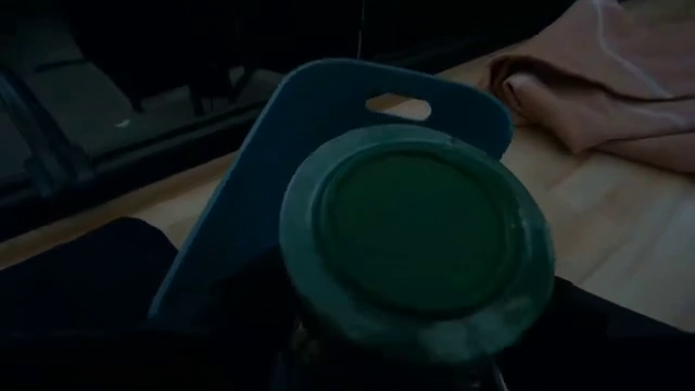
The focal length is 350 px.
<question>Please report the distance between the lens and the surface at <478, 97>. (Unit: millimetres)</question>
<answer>168</answer>
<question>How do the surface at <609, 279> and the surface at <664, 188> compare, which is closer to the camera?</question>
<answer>surface at <609, 279></answer>
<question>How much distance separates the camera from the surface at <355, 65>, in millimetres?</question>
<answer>178</answer>
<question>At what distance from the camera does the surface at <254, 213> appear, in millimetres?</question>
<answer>143</answer>
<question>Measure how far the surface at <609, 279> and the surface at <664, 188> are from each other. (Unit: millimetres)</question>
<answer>101</answer>
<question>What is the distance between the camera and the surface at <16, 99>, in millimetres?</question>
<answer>165</answer>
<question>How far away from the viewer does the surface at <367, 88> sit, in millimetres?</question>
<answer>189</answer>
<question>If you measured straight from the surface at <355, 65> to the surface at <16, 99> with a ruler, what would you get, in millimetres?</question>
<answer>162</answer>
